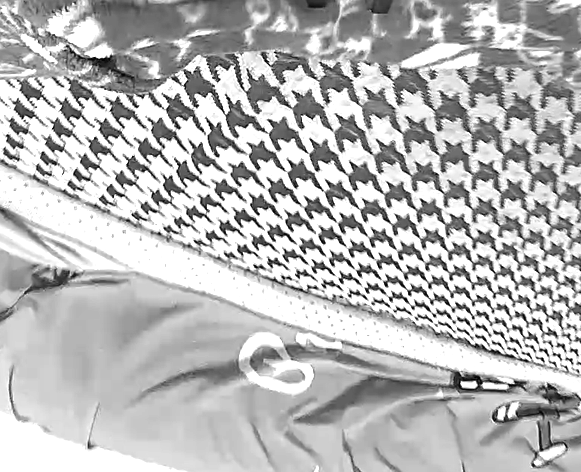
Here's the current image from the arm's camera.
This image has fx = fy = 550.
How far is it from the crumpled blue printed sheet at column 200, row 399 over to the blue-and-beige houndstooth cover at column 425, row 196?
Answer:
26.6 centimetres
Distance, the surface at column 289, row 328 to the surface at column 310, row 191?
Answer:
19.2 centimetres
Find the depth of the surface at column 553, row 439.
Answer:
63.9 centimetres
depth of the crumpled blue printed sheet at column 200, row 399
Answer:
45.4 centimetres
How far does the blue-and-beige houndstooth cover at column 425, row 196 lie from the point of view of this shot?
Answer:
30.4 centimetres
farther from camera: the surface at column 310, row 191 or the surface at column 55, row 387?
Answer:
the surface at column 55, row 387
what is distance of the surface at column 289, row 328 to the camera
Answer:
47.7 centimetres
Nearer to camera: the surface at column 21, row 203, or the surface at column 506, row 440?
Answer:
the surface at column 21, row 203
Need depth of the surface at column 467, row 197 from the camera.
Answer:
30.1 centimetres
